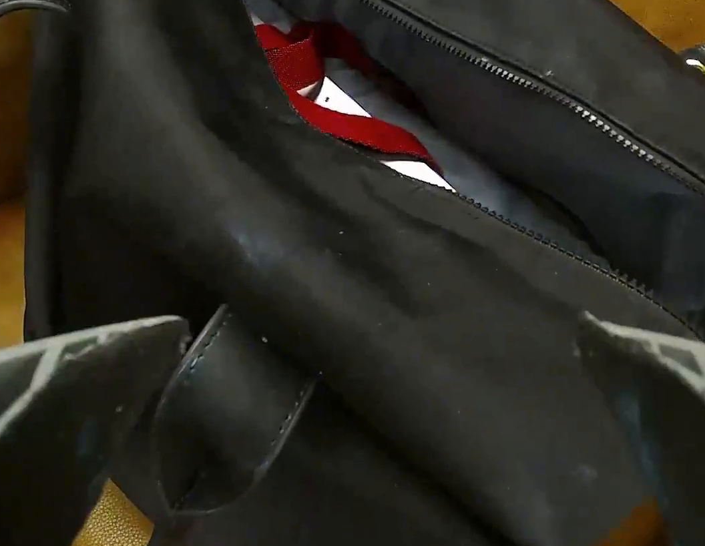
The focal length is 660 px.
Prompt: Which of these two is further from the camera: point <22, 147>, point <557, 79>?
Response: Point <22, 147>

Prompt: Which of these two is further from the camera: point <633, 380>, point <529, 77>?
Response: Point <529, 77>

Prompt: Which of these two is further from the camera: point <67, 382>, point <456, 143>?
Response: Point <456, 143>

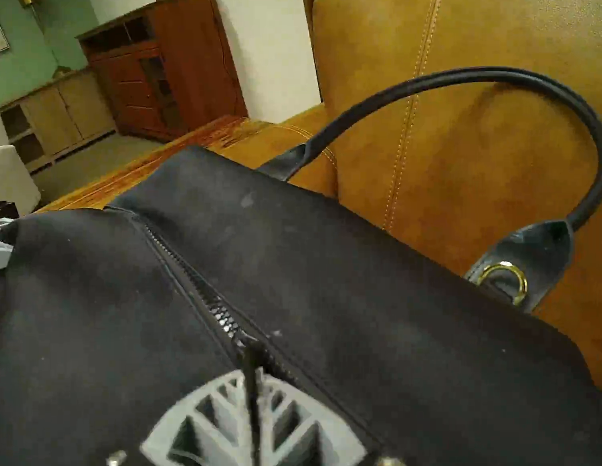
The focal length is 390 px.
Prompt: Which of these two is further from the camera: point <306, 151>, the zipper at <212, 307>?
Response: Point <306, 151>

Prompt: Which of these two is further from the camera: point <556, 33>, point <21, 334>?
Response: Point <556, 33>

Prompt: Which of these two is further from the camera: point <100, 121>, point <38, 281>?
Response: Point <100, 121>

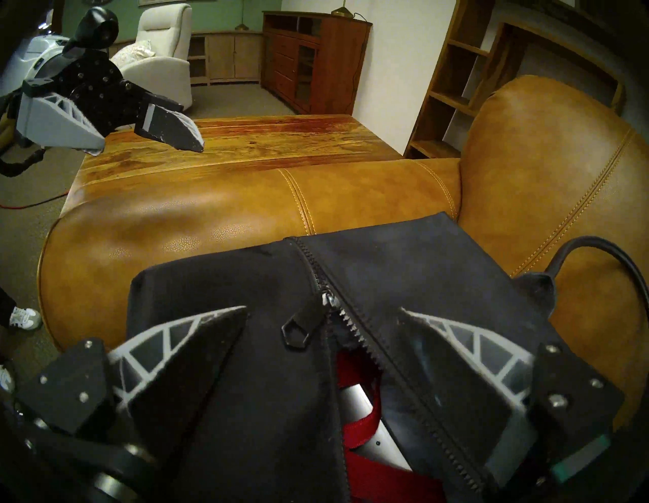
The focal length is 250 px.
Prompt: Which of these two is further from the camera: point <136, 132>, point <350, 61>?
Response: Point <350, 61>

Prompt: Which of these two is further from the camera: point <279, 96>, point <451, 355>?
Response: Point <279, 96>

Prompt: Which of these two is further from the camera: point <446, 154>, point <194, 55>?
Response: Point <194, 55>

